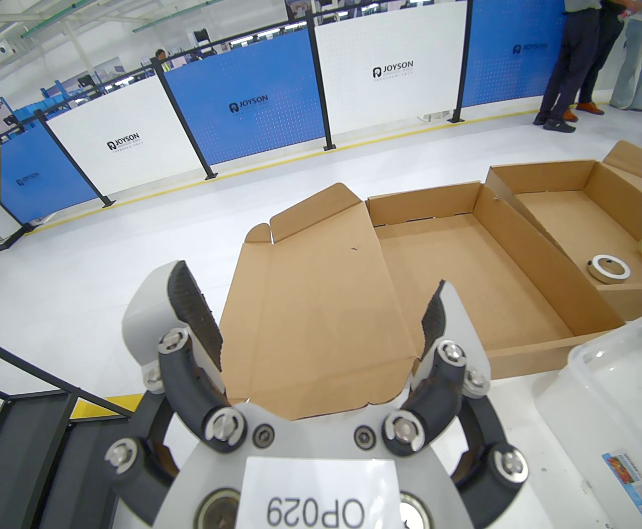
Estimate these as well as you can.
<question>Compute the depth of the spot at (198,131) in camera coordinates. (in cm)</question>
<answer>255.8</answer>
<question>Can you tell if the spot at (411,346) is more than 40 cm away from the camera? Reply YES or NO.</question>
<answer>NO</answer>
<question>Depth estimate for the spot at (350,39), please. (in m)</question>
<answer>2.057</answer>
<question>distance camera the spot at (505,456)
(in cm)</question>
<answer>6.0</answer>
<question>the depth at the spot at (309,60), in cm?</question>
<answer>219.9</answer>
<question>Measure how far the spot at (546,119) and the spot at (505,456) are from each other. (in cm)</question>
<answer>335.0</answer>
